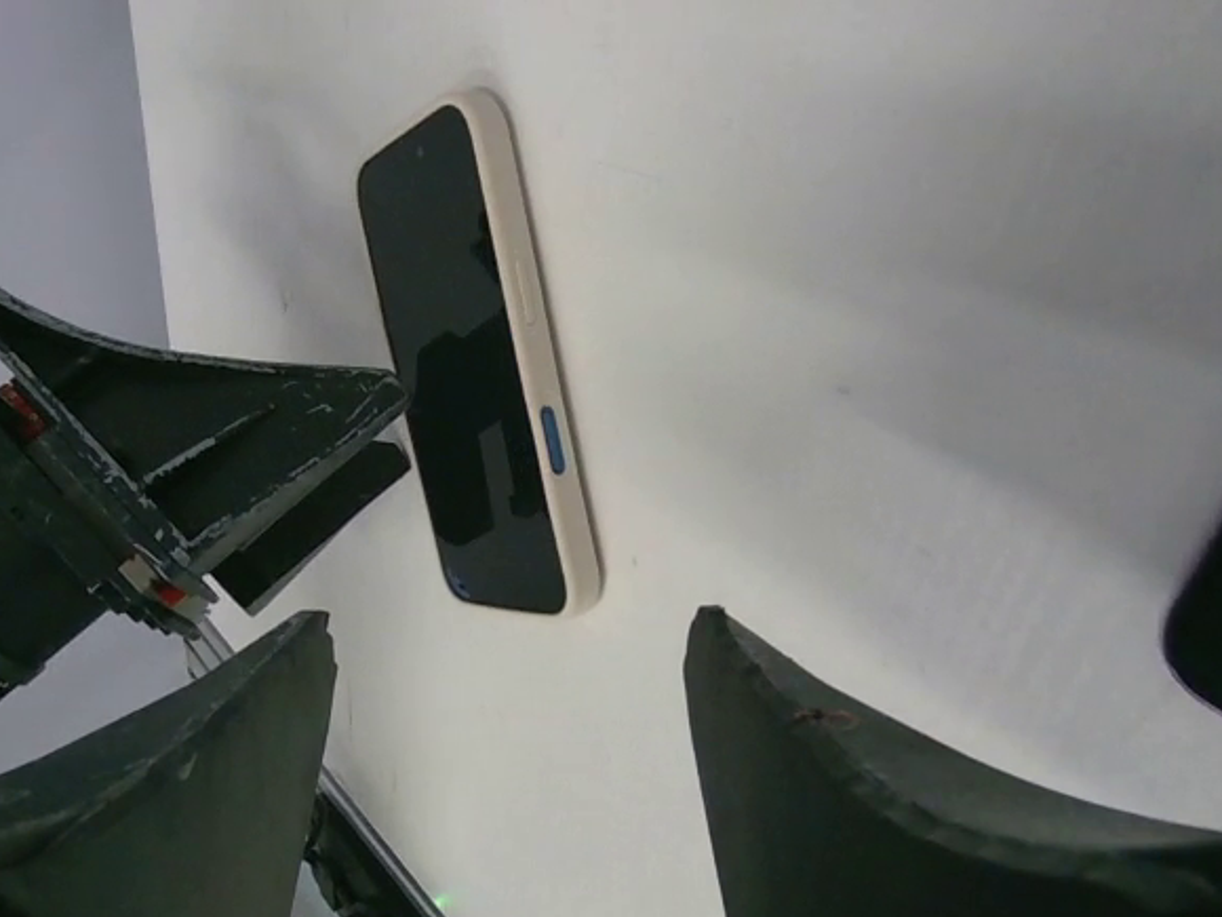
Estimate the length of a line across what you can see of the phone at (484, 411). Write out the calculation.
Real size ≈ 14.9 cm
Edge pixels: (424, 116), (525, 610)
Size in the image = sqrt((525 - 424)^2 + (610 - 116)^2) = 504 px
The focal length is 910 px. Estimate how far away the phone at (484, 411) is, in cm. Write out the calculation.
Distance from the camera = focal length * real size / size in the image = 910 * 14.9 / 504 = 26.9 cm
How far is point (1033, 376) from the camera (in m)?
0.156
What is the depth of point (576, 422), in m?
0.259
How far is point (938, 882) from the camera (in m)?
0.061
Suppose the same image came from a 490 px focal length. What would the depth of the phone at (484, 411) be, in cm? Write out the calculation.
Distance from the camera = focal length * real size / size in the image = 490 * 14.9 / 504 = 14.5 cm
